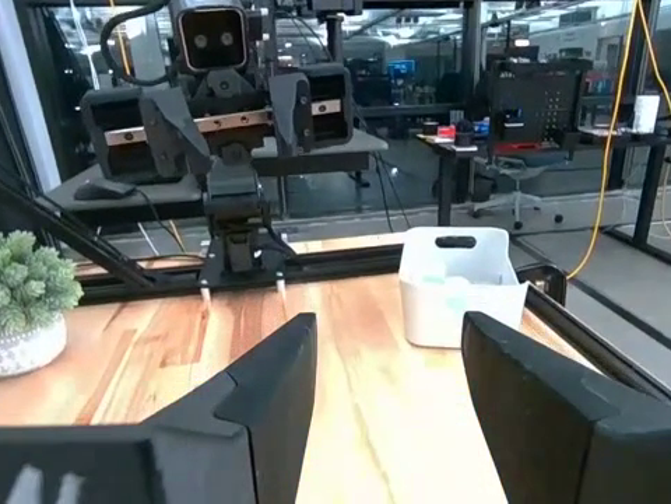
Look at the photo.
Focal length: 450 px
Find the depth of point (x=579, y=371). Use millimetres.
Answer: 72 mm.
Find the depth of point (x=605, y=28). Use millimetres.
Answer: 3469 mm.
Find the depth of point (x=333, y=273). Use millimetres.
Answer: 695 mm.
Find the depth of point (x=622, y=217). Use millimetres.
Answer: 3409 mm.
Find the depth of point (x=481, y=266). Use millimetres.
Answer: 631 mm.
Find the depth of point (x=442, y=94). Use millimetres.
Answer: 3540 mm.
